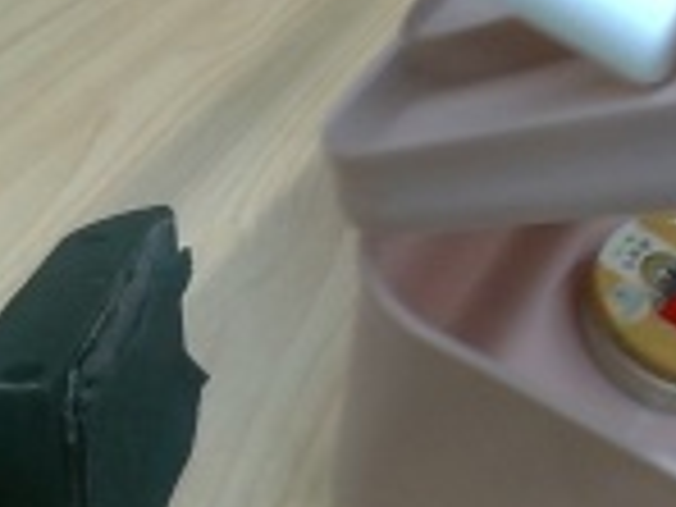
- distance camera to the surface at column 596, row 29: 0.14 meters
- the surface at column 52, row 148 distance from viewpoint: 0.38 meters
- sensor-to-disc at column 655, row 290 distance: 0.33 meters
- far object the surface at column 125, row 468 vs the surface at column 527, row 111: the surface at column 527, row 111
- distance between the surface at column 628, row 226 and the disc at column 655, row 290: 0.03 meters
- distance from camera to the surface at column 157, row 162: 0.38 meters
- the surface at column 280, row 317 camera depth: 0.34 meters
